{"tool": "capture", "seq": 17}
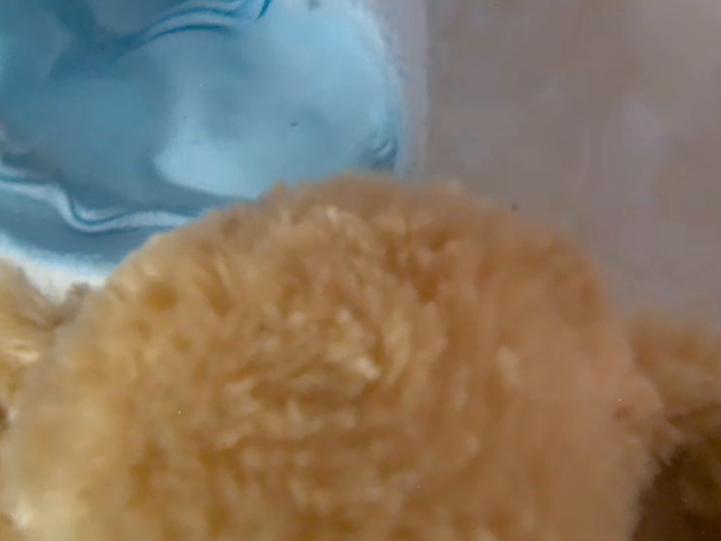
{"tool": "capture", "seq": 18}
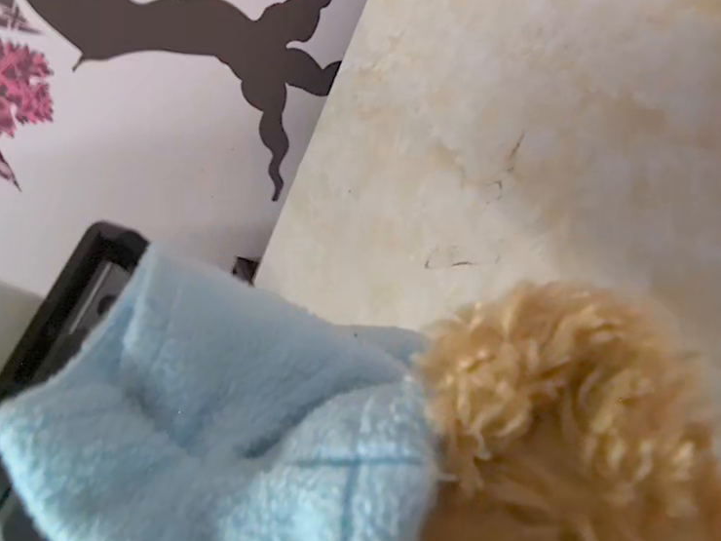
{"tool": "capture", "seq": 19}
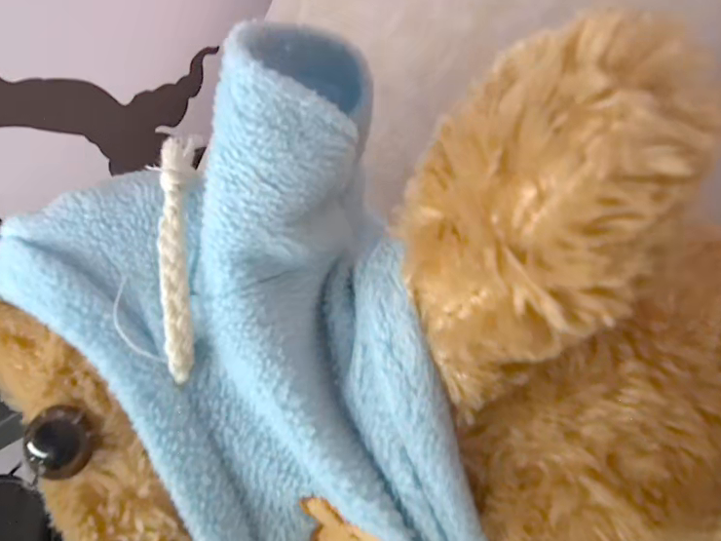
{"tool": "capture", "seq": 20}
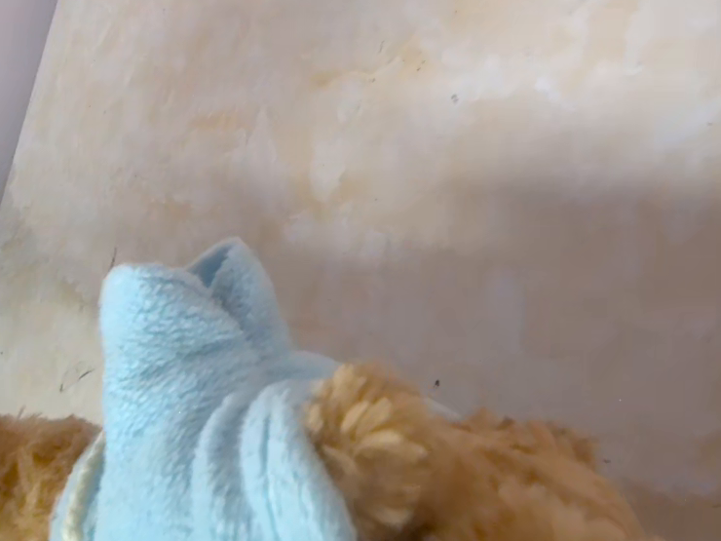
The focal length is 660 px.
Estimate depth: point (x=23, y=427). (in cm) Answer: Its depth is about 19.1 centimeters.
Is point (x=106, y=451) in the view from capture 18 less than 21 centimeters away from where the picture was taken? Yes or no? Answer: Yes
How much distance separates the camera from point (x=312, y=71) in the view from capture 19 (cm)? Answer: 13.2 centimeters or so.
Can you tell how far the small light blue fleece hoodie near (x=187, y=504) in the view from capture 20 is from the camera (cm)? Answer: I'd say 11.5 centimeters.
